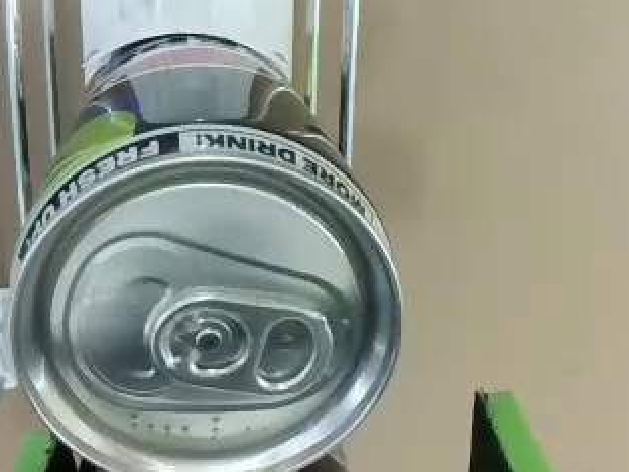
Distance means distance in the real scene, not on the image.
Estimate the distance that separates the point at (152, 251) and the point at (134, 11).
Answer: About 14.1cm.
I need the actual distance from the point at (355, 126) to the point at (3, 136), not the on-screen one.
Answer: About 11.8cm.
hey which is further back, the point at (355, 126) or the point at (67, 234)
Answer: The point at (355, 126).
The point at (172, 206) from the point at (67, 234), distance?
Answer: About 1.4cm.
